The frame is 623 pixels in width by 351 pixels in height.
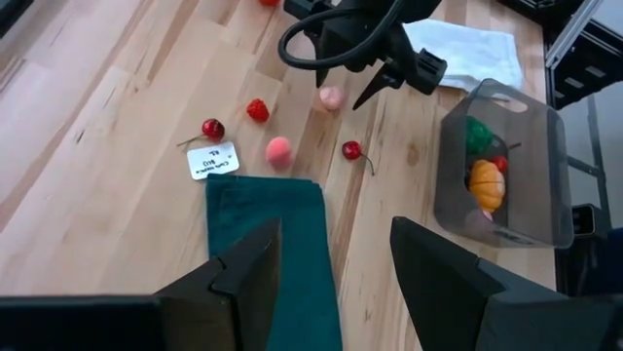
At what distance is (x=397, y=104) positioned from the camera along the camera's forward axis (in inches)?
17.81

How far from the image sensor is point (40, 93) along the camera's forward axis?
0.308 meters

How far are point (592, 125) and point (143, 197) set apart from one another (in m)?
3.001

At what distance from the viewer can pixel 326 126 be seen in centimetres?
40.2

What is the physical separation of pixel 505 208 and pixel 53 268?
53.5cm

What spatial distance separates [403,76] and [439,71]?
1.38 inches

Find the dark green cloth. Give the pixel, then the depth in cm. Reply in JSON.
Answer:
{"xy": [304, 258], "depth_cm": 32.8}

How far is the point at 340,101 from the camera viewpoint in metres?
0.396

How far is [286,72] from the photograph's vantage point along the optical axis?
0.409 meters

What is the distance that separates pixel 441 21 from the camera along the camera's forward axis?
527 millimetres

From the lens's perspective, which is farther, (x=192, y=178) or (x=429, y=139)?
(x=429, y=139)

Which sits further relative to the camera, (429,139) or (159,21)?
(429,139)

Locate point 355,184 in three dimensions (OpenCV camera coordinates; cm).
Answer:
(5.2, 0.8, 38.9)

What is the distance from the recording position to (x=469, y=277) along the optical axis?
0.065m

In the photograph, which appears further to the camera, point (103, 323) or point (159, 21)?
point (159, 21)

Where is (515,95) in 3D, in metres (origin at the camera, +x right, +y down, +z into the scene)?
(0.273, -0.113, 0.422)

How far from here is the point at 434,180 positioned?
430 millimetres

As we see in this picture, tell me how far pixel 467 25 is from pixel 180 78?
506mm
